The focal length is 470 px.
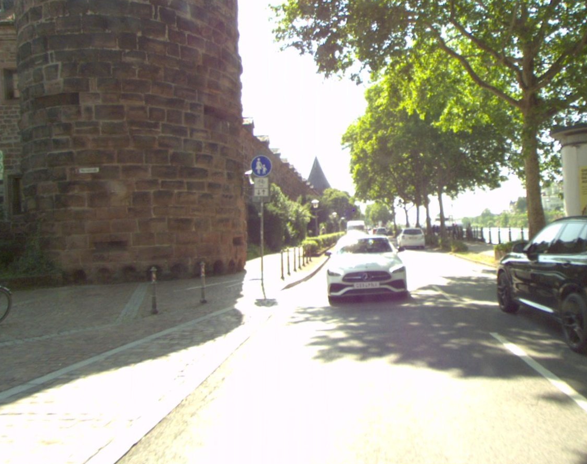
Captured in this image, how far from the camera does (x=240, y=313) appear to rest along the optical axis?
10.1 meters

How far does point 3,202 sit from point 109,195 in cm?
647

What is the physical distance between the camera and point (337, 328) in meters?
8.04

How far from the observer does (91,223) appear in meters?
15.0

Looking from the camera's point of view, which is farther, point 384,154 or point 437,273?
point 384,154

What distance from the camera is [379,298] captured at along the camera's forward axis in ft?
36.4

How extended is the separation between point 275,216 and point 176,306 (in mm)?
24210

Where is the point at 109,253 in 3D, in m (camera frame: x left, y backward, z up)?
(5.50, -15.29, -0.66)

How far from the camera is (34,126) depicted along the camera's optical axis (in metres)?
15.6

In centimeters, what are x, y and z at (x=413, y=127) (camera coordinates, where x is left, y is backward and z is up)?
(-965, -3661, 824)

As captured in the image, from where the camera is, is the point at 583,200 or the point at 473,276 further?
the point at 473,276

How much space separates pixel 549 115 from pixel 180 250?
45.6 feet

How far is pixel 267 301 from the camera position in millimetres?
11823

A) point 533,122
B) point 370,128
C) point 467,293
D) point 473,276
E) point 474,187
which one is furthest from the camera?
point 474,187

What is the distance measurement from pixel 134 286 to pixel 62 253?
2.26m

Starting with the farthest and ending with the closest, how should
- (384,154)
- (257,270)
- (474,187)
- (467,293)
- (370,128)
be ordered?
(474,187), (370,128), (384,154), (257,270), (467,293)

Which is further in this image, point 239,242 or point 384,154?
point 384,154

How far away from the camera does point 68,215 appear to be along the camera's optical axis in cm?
1508

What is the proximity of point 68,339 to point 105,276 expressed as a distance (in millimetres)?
7373

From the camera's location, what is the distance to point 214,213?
1635cm

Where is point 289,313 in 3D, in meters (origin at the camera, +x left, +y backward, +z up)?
(0.02, -10.03, -1.72)

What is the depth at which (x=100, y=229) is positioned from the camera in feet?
48.9

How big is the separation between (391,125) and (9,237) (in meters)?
35.5
